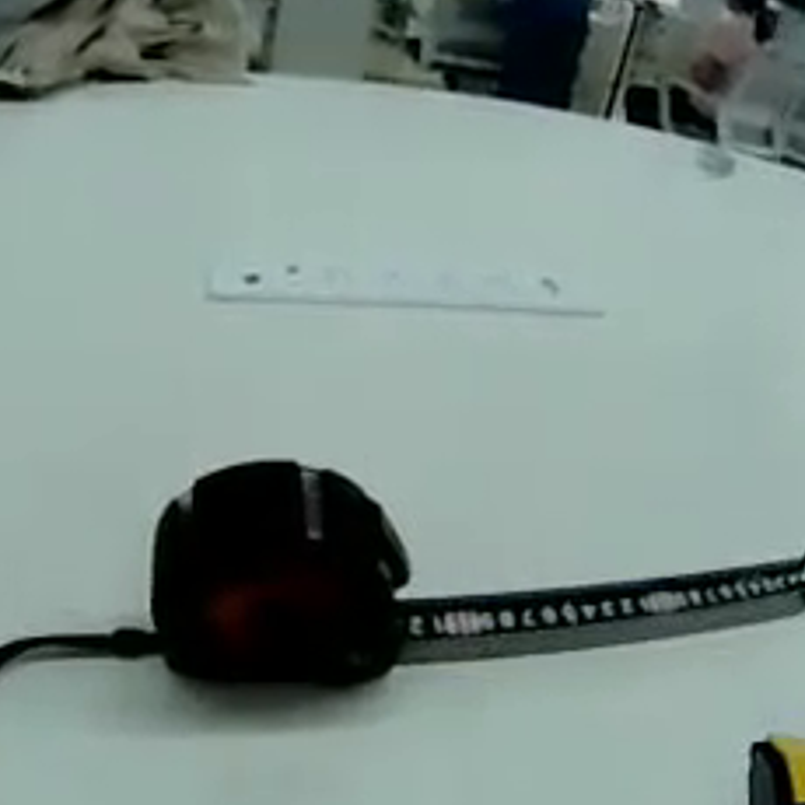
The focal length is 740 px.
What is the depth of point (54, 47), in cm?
83.7
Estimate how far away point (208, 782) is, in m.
0.229
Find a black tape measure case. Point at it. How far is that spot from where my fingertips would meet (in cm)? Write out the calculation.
Where the fingertips would meet: at (395, 740), depth ≈ 11.6 cm
Black tape measure case: at (285, 572), depth ≈ 22.2 cm
Ahead = object depth − fingertip depth = 22.2 − 11.6 = 10.6 cm
Right of the fingertips ≈ -3.1 cm
Down from the fingertips ≈ -0.4 cm
Total distance = √(ahead² + right² + down²) = √(10.6² + (-3.1)² + (-0.4)²) = 11.1 cm
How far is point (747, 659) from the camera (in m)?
0.305
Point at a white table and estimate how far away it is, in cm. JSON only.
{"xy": [5, 278], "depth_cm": 45.5}
